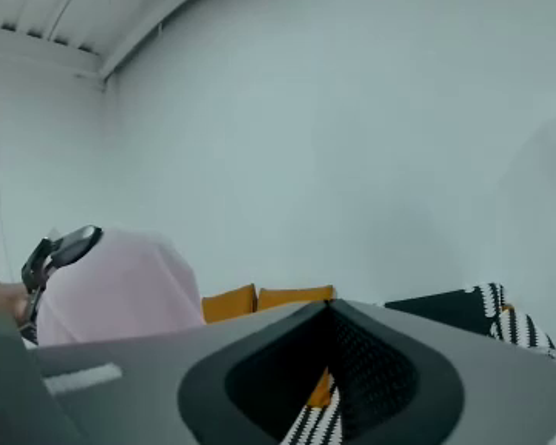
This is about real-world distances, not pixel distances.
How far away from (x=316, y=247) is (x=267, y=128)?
75.4 cm

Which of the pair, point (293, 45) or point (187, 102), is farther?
point (187, 102)

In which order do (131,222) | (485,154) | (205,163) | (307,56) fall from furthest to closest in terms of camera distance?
(131,222) > (205,163) > (307,56) > (485,154)

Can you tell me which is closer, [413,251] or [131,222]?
[413,251]

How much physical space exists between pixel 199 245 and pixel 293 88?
4.111 ft

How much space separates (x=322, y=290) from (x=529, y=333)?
1006mm

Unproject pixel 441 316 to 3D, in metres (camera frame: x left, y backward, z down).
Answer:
(-0.749, -0.909, 0.477)

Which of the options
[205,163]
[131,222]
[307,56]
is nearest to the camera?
[307,56]

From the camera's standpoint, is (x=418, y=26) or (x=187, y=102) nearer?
(x=418, y=26)

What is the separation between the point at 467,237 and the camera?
2.828 ft

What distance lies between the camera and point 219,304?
5.340 feet

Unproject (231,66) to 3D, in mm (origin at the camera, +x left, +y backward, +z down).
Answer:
(359, -1411, -1046)

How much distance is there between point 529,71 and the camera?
1.804ft

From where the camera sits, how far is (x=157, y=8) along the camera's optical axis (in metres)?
1.473

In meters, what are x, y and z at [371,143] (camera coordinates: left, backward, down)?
(-0.456, -1.038, -0.388)

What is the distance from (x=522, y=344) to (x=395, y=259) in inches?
26.75

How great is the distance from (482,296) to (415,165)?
723mm

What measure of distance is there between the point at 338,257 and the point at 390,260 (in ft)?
0.914

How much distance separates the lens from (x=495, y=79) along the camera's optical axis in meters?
0.659

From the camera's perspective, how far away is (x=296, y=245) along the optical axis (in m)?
1.337

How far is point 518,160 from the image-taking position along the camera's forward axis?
67.6 cm

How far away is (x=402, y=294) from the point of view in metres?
1.064

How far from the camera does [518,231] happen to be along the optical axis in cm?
72.3
